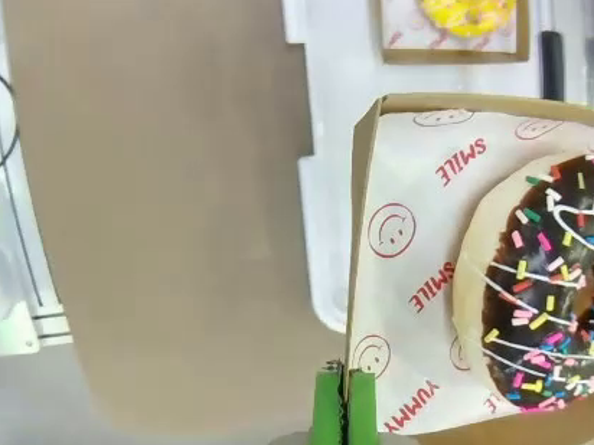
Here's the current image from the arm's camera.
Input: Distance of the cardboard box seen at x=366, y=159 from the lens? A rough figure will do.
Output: around 15 centimeters
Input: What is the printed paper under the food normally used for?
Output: It is normally used to line a food container and keep it clean from grease and crumbs.
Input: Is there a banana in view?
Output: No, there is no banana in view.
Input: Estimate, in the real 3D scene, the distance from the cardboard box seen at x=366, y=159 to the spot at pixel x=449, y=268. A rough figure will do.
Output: around 6 centimeters
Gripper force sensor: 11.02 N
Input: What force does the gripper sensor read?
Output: 11.02 N
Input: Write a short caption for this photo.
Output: A green-tipped gripper holds the edge of a box containing a chocolate-iced donut with sprinkles.
